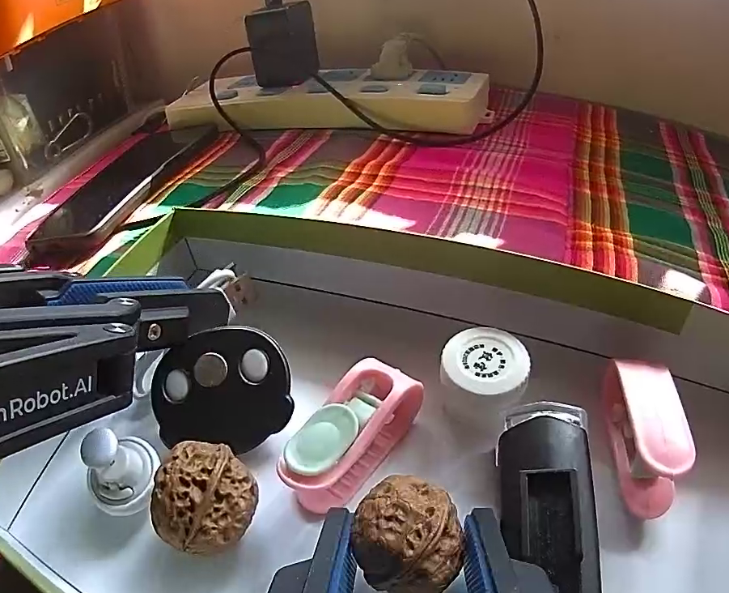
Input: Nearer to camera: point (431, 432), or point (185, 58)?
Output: point (431, 432)
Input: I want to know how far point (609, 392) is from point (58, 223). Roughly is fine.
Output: roughly 32 cm
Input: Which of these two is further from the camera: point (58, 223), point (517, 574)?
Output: point (58, 223)
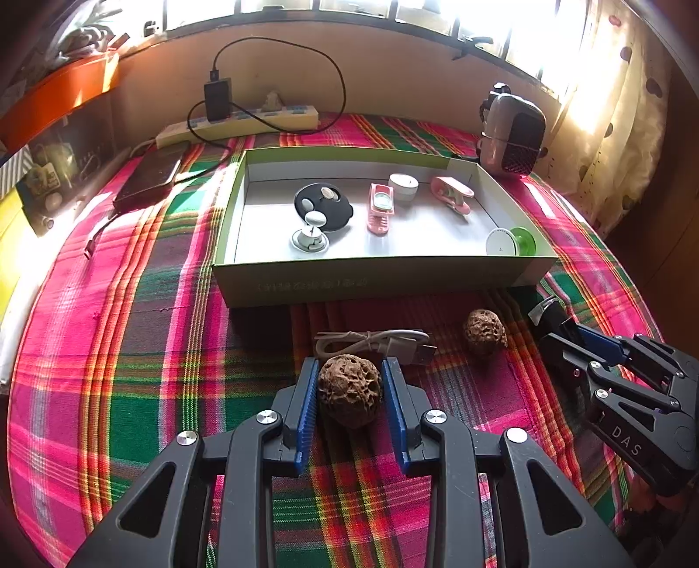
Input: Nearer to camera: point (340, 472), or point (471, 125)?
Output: point (340, 472)
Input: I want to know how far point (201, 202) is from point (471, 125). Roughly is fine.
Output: roughly 59 cm
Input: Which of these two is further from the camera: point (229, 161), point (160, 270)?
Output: point (229, 161)
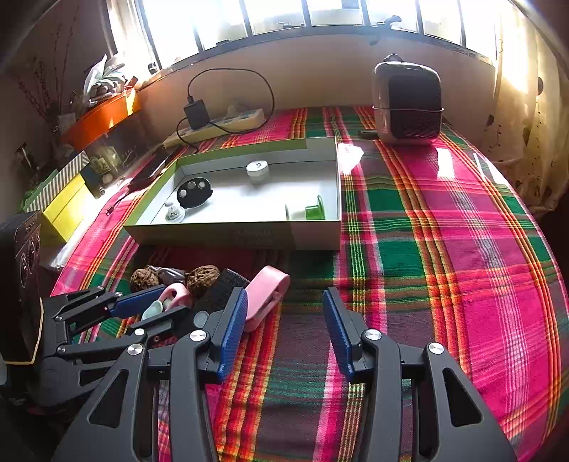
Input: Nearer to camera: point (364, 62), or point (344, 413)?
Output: point (344, 413)
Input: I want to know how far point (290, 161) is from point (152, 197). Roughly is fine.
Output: roughly 19 cm
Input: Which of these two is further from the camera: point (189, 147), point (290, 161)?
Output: point (189, 147)
